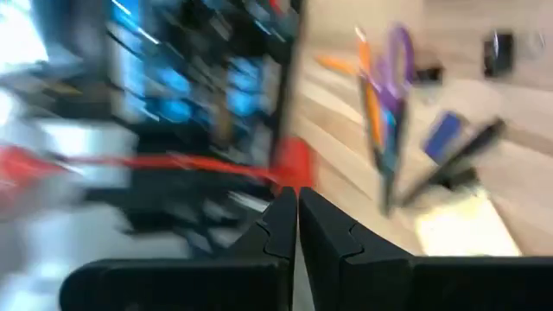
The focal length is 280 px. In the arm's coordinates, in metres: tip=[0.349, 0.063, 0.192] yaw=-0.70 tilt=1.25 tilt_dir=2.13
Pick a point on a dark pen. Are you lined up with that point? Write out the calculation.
Dark pen: at (488, 134)
Going straight down, the gripper lands: right of the picture
Gap right in the picture ≈ -0.071 m
Gap up in the picture ≈ 0.029 m
Picture right, in the arm's axes = (cos(yaw), sin(yaw)) = (cos(-0.70), sin(-0.70)) = (0.765, -0.644)
Picture up, in the arm's axes = (-sin(yaw), cos(yaw)) = (0.644, 0.765)
Move = gap right × picture right + gap up × picture up = -0.071 × (0.765, -0.644) + 0.029 × (0.644, 0.765) = (-0.036, 0.068) m
Target = tip + move = (0.349, 0.063) + (-0.036, 0.068) = (0.313, 0.131) m
Distance to move = √((-0.036)² + 0.068²) = 0.077 m
Lined up (within 0.02 m)? 0.077 ≥ 0.02, so no
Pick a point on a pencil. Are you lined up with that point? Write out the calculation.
Pencil: at (373, 111)
Going straight down, the gripper lands: right of the picture
Gap right in the picture ≈ -0.218 m
Gap up in the picture ≈ 0.061 m
Picture right, in the arm's axes = (cos(yaw), sin(yaw)) = (cos(-0.70), sin(-0.70)) = (0.765, -0.644)
Picture up, in the arm's axes = (-sin(yaw), cos(yaw)) = (0.644, 0.765)
Move = gap right × picture right + gap up × picture up = -0.218 × (0.765, -0.644) + 0.061 × (0.644, 0.765) = (-0.127, 0.187) m
Target = tip + move = (0.349, 0.063) + (-0.127, 0.187) = (0.222, 0.250) m
Distance to move = √((-0.127)² + 0.187²) = 0.226 m
Lined up (within 0.02 m)? 0.226 ≥ 0.02, so no
